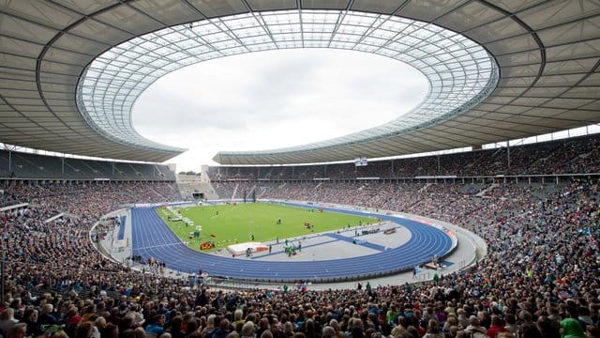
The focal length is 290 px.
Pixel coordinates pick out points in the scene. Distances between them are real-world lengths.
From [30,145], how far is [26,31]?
43035mm

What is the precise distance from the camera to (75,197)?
4922 centimetres

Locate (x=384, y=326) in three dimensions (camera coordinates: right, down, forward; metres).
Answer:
(1.68, 3.11, 5.77)

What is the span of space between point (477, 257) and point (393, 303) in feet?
68.2

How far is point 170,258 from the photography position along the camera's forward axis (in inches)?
1030

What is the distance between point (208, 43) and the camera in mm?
16859

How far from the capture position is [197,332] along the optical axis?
3789 mm

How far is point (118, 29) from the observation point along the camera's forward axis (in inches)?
480

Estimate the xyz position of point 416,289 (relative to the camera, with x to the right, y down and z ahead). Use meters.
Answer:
(6.38, 6.58, 15.92)

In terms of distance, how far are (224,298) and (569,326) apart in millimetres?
10234

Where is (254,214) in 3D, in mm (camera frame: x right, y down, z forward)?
(-8258, 8258, 52938)

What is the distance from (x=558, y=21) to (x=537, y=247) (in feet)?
55.7

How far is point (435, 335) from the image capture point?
4.25 meters

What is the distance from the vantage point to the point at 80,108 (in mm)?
22906

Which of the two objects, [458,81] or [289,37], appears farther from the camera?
[458,81]

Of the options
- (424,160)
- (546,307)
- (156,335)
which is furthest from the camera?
(424,160)

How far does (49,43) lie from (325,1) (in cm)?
1153

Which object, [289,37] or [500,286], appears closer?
[500,286]

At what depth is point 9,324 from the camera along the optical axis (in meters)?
4.70

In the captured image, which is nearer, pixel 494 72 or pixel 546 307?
pixel 546 307

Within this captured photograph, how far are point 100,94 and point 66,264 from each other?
41.9 feet

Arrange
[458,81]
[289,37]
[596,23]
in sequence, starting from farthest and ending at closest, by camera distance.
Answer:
[458,81], [289,37], [596,23]

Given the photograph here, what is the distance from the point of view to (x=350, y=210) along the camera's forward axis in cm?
5662
